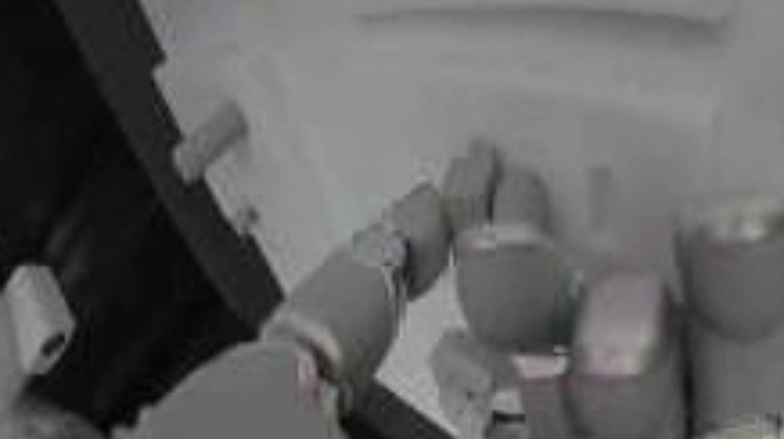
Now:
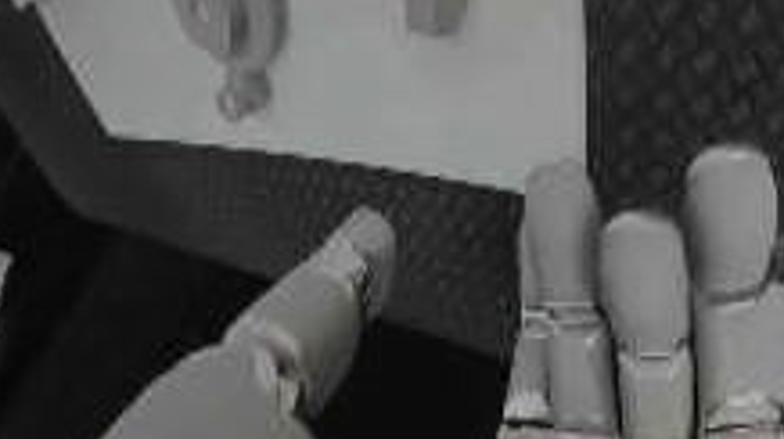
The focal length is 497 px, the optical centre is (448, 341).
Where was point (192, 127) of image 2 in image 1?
[405, 392]
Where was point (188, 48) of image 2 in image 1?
[424, 366]
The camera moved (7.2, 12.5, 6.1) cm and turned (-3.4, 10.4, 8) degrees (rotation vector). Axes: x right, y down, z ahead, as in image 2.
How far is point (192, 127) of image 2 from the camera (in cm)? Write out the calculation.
Match in image 1: (405, 392)
Lens distortion: too large to triangulate
Estimated depth ≈ 27.8 cm
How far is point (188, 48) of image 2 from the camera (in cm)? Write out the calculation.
Match in image 1: (424, 366)
Lens distortion: too large to triangulate
Estimated depth ≈ 22.5 cm
